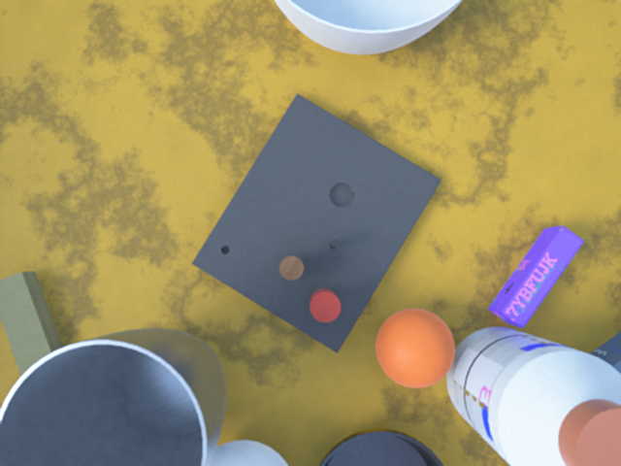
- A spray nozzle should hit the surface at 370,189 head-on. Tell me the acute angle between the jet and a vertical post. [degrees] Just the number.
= 0
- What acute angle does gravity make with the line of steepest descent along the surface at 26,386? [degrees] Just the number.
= 0
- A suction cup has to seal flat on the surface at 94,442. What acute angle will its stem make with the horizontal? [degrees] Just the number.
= 7
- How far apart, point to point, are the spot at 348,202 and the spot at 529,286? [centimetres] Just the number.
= 10.3
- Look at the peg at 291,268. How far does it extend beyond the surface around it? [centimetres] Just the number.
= 2.7
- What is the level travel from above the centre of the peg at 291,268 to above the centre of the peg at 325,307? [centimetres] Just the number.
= 2.5
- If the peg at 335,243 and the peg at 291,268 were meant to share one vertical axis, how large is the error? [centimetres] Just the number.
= 2.5
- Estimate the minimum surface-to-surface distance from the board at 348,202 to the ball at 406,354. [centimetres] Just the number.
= 1.3
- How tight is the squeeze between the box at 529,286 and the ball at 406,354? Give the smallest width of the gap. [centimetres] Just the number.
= 2.8
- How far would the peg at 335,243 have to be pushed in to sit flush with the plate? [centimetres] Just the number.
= 2.0
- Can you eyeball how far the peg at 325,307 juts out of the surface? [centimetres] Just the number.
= 3.3
